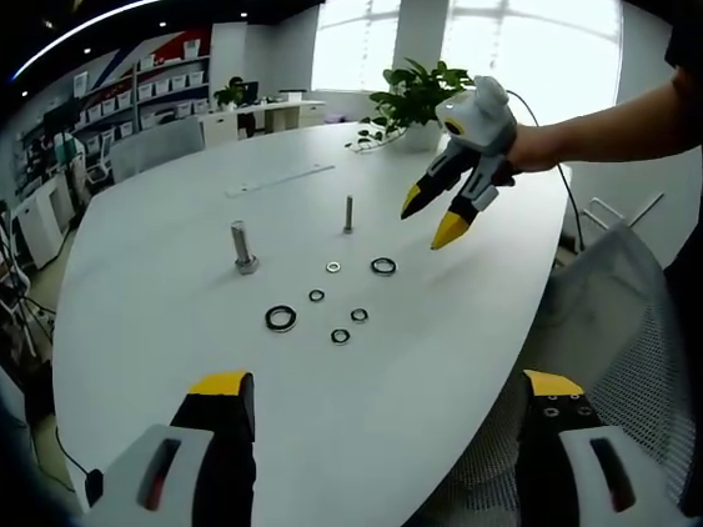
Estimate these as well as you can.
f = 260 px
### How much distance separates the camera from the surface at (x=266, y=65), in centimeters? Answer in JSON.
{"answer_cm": 355.9}

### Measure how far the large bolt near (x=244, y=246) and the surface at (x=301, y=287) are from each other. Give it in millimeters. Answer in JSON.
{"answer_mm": 89}

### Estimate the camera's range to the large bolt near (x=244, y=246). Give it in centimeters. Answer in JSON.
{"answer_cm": 30.9}

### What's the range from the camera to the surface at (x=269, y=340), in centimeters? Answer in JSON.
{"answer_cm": 24.9}

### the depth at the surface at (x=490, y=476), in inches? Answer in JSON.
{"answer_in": 5.3}

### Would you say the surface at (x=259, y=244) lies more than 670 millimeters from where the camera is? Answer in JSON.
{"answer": false}

